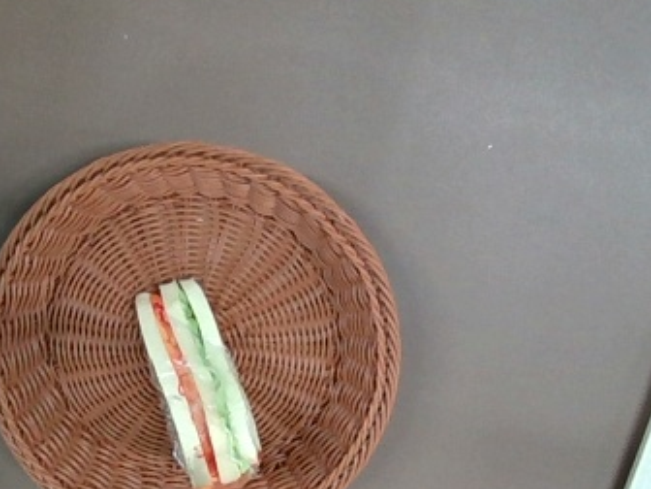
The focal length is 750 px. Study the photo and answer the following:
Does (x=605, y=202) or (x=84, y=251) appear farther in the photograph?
(x=605, y=202)

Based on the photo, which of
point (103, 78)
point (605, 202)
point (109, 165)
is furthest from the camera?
point (605, 202)

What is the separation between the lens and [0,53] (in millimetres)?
519

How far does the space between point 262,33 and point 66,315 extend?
0.245 meters

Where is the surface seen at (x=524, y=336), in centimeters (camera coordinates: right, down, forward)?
(14.8, 7.1, 58.1)

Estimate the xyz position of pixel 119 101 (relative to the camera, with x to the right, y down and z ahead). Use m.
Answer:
(-0.147, -0.100, 0.531)

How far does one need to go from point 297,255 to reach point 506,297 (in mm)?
160

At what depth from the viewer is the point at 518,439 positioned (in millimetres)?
594

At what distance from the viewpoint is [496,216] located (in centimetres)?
56.5

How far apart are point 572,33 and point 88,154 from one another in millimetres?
346

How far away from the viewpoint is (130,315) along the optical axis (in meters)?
0.538

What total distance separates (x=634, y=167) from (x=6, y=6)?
1.492ft

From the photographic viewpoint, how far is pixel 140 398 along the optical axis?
550 millimetres

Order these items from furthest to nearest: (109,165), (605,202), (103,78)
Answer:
(605,202)
(103,78)
(109,165)

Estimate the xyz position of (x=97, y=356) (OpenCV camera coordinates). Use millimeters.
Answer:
(-170, 83, 543)

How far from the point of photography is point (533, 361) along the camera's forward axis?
1.918 ft

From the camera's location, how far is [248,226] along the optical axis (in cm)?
53.9

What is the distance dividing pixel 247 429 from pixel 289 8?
28.6 centimetres

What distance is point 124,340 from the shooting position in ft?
1.780

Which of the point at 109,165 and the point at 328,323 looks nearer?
the point at 109,165

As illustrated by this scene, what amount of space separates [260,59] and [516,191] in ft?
0.671

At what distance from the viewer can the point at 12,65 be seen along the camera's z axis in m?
0.521

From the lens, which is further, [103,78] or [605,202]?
[605,202]
